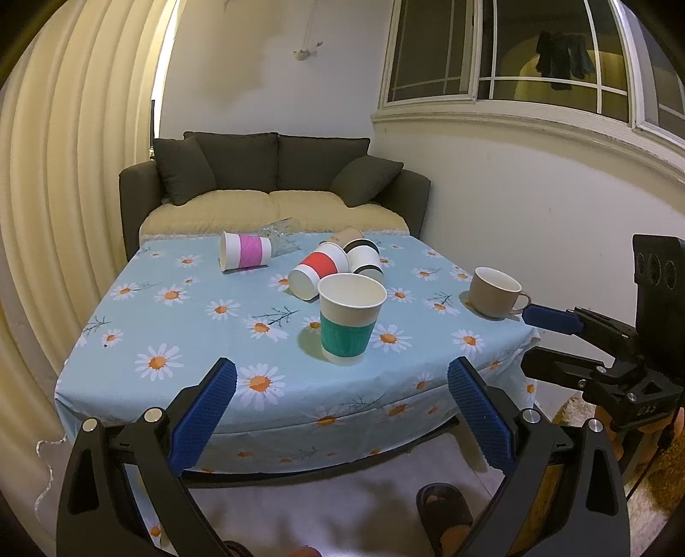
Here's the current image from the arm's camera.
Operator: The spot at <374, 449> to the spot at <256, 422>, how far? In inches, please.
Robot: About 10.2 inches, straight-line.
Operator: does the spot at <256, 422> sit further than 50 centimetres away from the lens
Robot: No
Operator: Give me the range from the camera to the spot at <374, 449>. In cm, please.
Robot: It's roughly 40.6 centimetres from the lens.
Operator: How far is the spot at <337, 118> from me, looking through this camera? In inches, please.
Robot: Somewhere near 55.8 inches.
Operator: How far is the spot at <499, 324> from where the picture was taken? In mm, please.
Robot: Its depth is about 423 millimetres.
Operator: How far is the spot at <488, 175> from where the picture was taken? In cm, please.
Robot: 80.5 centimetres, roughly.
